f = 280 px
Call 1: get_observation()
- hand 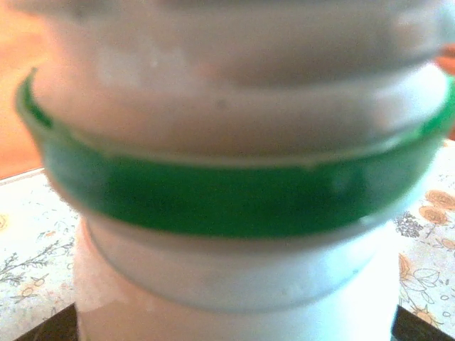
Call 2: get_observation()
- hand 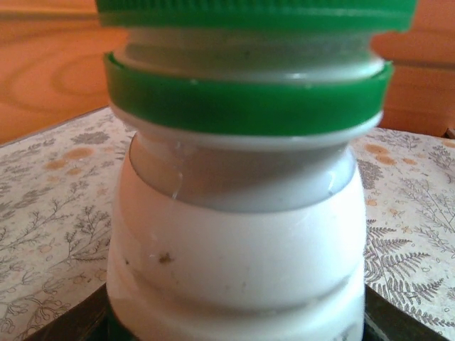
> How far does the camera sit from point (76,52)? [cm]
The camera sees point (76,52) at a depth of 57.2 cm.
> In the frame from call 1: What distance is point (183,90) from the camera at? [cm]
Along the camera's viewing axis, point (183,90) is 19.9 cm out.
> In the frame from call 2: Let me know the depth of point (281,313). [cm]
Measured from the camera, point (281,313) is 5.1 cm away.
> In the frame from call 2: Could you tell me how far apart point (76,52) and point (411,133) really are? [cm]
The 3D distance between point (76,52) and point (411,133) comes to 70.6 cm.
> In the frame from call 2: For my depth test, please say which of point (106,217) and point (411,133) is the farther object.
In terms of distance to the camera, between point (106,217) and point (411,133) the larger belongs to point (411,133).
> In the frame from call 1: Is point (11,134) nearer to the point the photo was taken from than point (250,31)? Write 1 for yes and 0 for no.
0
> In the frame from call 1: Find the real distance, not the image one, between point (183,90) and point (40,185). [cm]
Going straight from point (183,90) to point (40,185) covers 21.3 cm.
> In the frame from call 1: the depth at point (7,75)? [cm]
Along the camera's viewing axis, point (7,75) is 29.8 cm out.
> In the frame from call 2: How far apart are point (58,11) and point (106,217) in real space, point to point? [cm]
Point (106,217) lies at a distance from point (58,11) of about 45.7 cm.
